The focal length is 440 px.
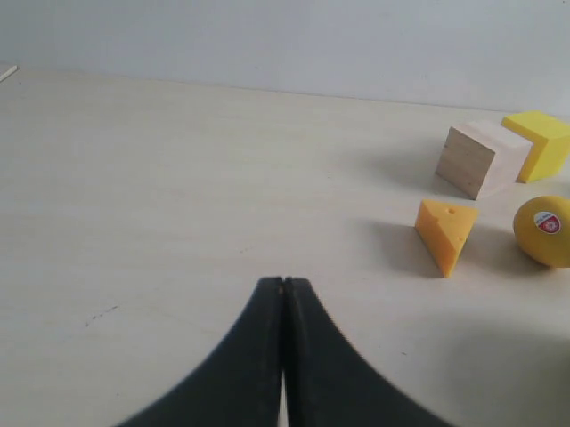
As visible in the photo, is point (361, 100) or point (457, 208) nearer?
point (457, 208)

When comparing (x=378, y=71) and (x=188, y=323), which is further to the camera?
(x=378, y=71)

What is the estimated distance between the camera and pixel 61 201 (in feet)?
1.329

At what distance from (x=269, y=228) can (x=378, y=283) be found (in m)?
0.108

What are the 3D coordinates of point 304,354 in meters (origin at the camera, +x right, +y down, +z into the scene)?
(0.004, 0.029, 0.079)

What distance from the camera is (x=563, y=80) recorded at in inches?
26.33

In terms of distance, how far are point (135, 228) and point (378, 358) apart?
0.744 ft

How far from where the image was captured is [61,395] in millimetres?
260

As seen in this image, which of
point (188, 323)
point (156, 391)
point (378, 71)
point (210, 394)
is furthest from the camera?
point (378, 71)

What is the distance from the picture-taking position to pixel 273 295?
102 mm

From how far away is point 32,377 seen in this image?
0.267m

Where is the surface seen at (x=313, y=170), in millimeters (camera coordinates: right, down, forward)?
(34, -26, 489)

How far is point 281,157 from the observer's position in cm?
50.4

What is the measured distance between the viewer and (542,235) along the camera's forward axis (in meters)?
0.366

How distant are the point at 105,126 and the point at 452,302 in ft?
1.384

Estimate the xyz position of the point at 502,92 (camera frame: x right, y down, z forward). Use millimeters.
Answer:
(336, -156, 679)

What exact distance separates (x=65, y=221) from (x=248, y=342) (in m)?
0.351

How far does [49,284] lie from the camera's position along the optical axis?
0.326 metres

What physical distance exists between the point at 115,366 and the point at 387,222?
0.265 metres

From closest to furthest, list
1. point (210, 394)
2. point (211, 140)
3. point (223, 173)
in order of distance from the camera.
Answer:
point (210, 394)
point (223, 173)
point (211, 140)

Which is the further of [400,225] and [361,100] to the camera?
[361,100]

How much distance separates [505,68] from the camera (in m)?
0.655
